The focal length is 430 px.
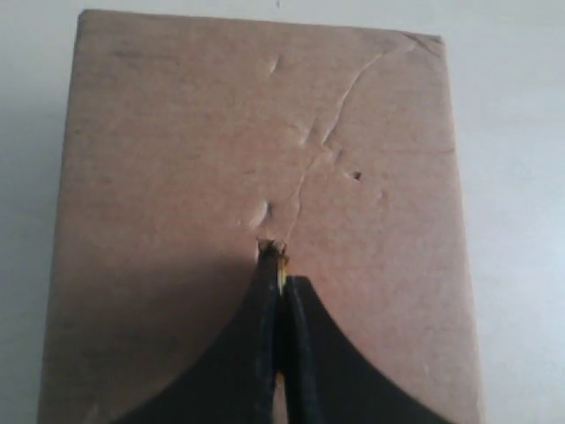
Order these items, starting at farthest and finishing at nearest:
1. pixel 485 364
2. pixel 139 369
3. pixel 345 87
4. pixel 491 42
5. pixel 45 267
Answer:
pixel 491 42, pixel 485 364, pixel 45 267, pixel 345 87, pixel 139 369

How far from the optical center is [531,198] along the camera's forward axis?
0.274 meters

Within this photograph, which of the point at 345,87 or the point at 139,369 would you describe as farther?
the point at 345,87

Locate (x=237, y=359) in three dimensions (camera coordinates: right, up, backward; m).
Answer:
(-0.007, -0.029, -0.076)

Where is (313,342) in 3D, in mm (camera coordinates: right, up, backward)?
(6, -28, -82)

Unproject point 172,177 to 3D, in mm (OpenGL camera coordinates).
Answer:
(-35, 5, -140)

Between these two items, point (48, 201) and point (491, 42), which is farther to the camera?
point (491, 42)

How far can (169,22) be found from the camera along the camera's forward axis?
0.495ft

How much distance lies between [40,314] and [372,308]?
0.564 ft

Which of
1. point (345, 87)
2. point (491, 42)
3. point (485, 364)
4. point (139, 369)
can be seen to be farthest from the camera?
point (491, 42)

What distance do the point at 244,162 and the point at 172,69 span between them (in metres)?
0.040

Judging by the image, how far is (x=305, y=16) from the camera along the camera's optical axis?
0.909 feet

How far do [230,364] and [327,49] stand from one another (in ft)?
0.391

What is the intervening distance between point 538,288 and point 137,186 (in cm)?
24.3

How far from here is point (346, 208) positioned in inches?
5.78

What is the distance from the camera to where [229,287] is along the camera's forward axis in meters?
0.136

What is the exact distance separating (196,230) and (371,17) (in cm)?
21.1

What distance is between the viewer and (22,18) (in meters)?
0.251

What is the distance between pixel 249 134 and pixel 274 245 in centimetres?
3.8

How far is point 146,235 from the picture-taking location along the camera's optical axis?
135 mm

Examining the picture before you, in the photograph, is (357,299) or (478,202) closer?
(357,299)

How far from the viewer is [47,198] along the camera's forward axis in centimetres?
23.3

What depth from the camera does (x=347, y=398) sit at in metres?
0.064
